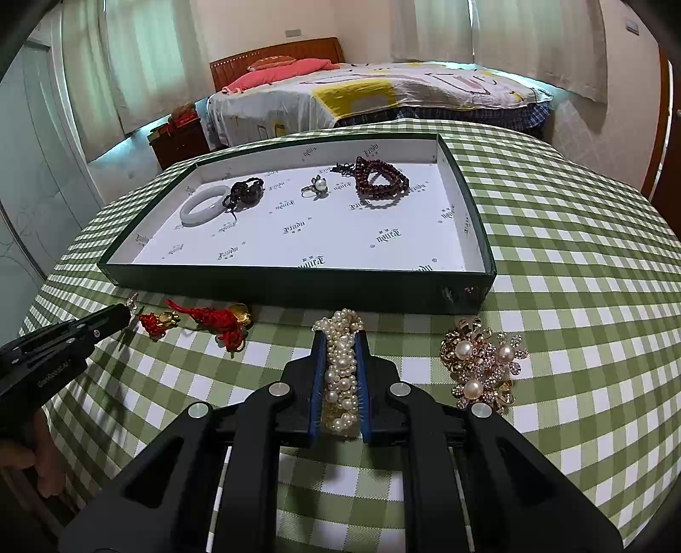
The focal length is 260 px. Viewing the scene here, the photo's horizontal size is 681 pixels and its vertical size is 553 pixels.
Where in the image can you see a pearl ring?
(316, 186)

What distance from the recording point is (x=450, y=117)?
0.656 m

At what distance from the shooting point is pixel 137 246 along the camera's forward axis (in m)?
0.232

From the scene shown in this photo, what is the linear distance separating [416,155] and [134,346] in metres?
0.326

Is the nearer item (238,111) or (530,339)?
(530,339)

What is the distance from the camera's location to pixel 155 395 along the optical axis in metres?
0.121

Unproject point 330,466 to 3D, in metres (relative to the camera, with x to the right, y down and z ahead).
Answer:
(-0.005, 0.084, 0.092)

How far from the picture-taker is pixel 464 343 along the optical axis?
11.3cm

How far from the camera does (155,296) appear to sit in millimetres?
183

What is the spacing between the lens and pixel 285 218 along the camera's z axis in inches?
8.80

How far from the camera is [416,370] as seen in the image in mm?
119

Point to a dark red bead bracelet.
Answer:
(381, 183)

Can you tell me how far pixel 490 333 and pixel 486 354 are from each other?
16 millimetres

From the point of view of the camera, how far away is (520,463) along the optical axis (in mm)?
43

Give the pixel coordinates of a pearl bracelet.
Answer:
[340,374]

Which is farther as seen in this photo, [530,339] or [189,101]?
[189,101]

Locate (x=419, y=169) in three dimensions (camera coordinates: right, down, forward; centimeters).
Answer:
(8.3, -11.2, 25.5)

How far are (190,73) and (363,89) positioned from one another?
2100 millimetres

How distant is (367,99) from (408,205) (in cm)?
47.0

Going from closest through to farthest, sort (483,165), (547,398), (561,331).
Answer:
(547,398) → (561,331) → (483,165)
